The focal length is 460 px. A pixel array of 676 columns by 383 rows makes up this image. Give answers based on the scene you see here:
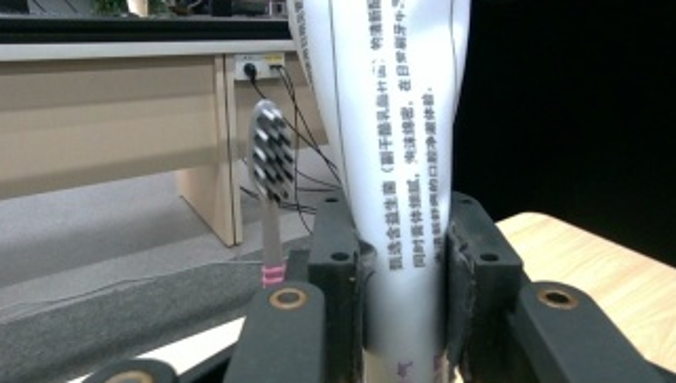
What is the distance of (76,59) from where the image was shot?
3.841 ft

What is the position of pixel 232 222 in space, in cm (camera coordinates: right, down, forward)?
(-36.4, 10.6, 160.2)

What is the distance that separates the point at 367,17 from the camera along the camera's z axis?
7.8cm

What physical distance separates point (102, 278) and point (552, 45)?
1441 millimetres

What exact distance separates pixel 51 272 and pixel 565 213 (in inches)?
60.09

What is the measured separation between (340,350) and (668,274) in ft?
1.426

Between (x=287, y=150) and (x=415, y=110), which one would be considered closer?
(x=415, y=110)

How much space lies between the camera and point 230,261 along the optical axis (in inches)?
61.49

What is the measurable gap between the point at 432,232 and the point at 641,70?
104.1 cm

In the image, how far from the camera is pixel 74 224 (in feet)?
5.782

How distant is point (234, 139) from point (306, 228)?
0.460 m

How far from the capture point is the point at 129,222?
178.6cm

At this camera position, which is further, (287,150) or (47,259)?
(47,259)

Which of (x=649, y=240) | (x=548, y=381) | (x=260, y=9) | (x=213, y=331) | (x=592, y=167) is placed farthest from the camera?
(x=260, y=9)

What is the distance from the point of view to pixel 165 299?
1.366m

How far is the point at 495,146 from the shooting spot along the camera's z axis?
3.973 ft

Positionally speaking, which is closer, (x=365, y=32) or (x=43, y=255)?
(x=365, y=32)

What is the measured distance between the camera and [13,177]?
1189 mm

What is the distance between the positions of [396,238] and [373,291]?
12 mm

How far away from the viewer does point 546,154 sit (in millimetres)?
1100

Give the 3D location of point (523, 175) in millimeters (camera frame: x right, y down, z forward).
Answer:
(480, -41, 1160)

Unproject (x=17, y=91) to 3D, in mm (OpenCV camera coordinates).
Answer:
(-775, -242, 1127)

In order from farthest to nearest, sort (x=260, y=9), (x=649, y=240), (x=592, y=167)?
(x=260, y=9) → (x=592, y=167) → (x=649, y=240)
